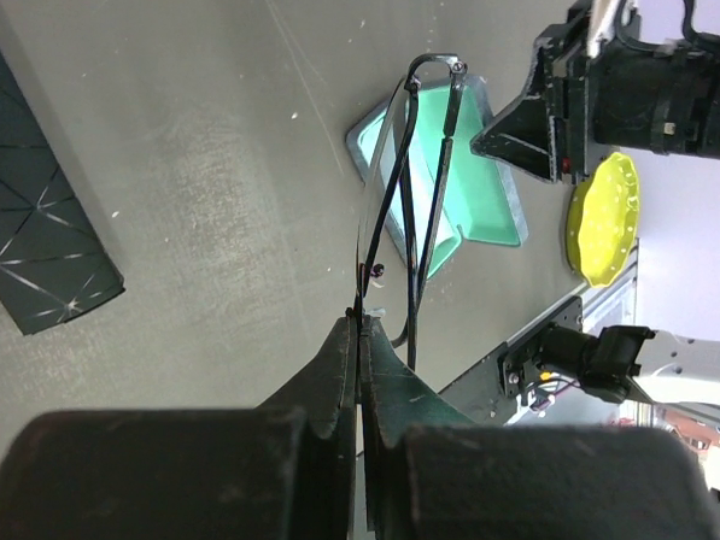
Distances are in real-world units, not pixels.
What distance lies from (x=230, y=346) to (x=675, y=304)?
2.618 feet

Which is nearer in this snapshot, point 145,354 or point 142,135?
point 142,135

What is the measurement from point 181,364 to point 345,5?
0.294 meters

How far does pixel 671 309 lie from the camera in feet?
2.711

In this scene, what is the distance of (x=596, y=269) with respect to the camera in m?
0.710

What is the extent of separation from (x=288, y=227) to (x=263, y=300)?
2.35 inches

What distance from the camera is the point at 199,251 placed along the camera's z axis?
32.1cm

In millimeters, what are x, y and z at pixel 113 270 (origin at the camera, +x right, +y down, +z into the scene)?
(-139, 0, 264)

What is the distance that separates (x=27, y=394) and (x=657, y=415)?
1.208m

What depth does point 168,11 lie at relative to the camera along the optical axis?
0.281 m

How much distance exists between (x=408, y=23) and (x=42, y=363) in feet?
1.227

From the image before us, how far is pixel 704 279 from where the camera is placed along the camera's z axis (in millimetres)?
763

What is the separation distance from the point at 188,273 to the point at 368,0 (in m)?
0.255

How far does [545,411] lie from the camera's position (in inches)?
27.88

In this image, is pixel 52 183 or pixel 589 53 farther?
pixel 589 53

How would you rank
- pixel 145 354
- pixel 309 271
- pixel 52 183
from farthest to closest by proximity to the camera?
pixel 309 271
pixel 145 354
pixel 52 183

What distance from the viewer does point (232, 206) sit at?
1.083ft

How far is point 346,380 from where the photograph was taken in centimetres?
9.4

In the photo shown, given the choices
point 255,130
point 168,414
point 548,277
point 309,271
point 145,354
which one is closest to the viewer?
point 168,414

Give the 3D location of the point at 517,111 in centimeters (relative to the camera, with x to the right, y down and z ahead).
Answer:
(10.9, -10.9, 32.4)

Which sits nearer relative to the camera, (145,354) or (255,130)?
(145,354)

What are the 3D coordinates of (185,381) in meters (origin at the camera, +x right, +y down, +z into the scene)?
(-0.124, 0.079, 0.331)

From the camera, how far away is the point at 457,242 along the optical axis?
46.2cm
